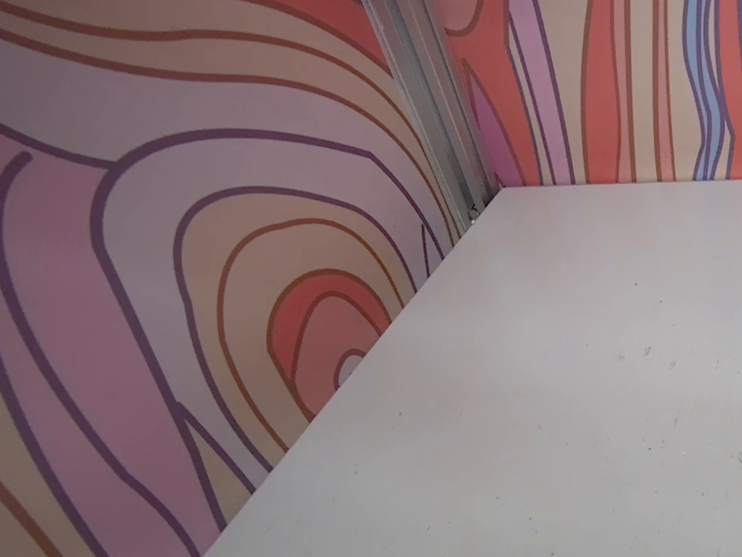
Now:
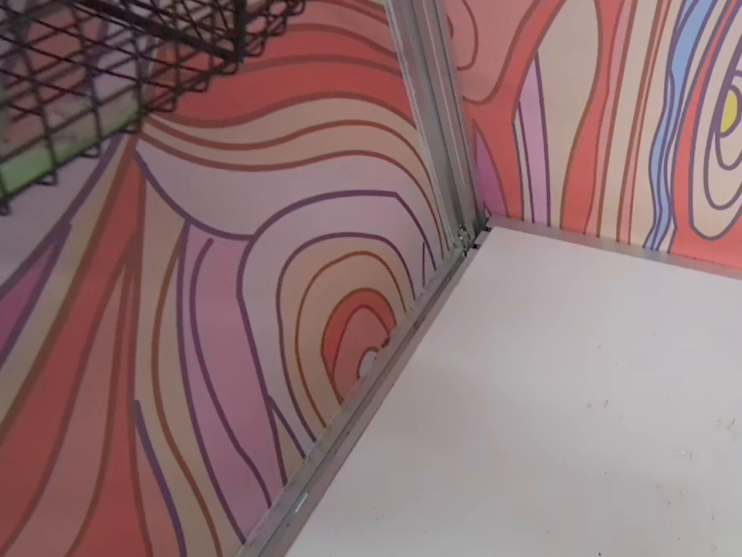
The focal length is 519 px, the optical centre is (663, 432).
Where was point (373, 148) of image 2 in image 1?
[327, 87]
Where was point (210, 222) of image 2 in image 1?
[21, 127]
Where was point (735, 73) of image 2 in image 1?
out of view
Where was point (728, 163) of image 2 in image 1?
out of view
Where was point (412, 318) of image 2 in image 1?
hidden
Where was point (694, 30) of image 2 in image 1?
out of view
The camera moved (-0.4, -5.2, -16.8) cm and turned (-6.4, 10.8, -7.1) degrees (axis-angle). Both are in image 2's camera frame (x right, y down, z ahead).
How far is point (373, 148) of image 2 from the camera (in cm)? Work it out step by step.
In image 1: (327, 87)
Lens distortion: small, but non-square pixels can throw off triangulation
Estimated depth ≈ 43.7 cm
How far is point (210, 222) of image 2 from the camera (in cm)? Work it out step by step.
In image 1: (21, 127)
Lens distortion: small, but non-square pixels can throw off triangulation
Estimated depth ≈ 31.2 cm
